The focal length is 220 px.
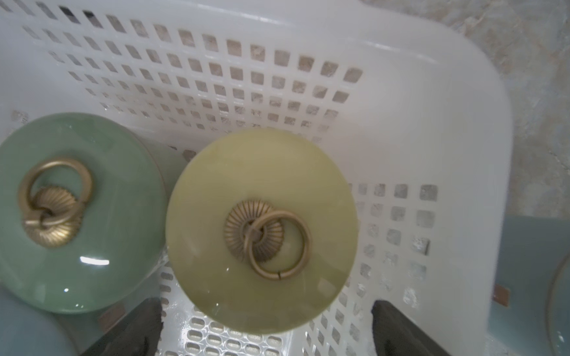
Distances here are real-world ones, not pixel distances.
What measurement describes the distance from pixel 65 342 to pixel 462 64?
193 millimetres

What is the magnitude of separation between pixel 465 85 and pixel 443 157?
25 millimetres

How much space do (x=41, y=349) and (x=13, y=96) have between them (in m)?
0.130

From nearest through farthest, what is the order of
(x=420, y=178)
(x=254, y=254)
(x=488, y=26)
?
1. (x=254, y=254)
2. (x=420, y=178)
3. (x=488, y=26)

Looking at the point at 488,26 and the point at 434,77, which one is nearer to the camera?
the point at 434,77

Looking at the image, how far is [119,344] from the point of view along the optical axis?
61 mm

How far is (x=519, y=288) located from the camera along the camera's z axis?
0.122 meters

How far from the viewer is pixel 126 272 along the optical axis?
0.086 m

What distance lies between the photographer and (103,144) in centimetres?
8.7

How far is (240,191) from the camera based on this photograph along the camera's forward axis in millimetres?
84

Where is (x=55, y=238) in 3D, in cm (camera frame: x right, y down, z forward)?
(-9.0, 2.2, 7.8)

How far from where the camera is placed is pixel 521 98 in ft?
0.674

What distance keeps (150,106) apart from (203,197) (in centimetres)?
10.1

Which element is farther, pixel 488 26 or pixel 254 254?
pixel 488 26

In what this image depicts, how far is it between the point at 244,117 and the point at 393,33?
87 millimetres

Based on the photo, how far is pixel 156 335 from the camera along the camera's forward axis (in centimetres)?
8.2

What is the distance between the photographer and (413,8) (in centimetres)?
20.3

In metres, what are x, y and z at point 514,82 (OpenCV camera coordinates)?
(0.192, -0.075, 0.206)

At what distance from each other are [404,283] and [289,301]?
5.1 centimetres

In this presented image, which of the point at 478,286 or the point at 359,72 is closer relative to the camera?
the point at 478,286

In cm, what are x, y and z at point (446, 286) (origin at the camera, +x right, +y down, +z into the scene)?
(5.8, 3.7, 8.5)

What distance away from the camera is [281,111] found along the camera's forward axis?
12.9 centimetres

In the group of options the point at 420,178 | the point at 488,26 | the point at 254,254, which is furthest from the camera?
the point at 488,26
